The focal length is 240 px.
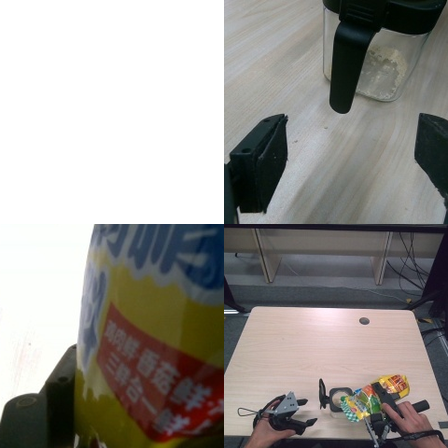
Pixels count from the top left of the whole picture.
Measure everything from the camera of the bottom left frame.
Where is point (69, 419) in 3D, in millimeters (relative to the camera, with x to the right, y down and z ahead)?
(-15, 30, 85)

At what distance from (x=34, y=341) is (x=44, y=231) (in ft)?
0.322

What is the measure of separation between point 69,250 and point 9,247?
72mm

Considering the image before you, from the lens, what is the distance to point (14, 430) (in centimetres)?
6.8

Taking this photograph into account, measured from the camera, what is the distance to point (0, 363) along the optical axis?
20.4 centimetres

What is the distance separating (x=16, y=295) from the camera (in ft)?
0.647

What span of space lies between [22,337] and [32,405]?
0.492ft

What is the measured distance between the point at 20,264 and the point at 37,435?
15.9 centimetres

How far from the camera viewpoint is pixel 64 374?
0.304ft

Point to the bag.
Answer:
(203, 346)

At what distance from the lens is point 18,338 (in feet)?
0.699

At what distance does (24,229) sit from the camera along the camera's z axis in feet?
0.610

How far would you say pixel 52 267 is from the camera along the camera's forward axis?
0.225 m

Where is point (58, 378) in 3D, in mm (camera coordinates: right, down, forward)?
(-20, 16, 90)

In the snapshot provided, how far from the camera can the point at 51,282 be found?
229 millimetres
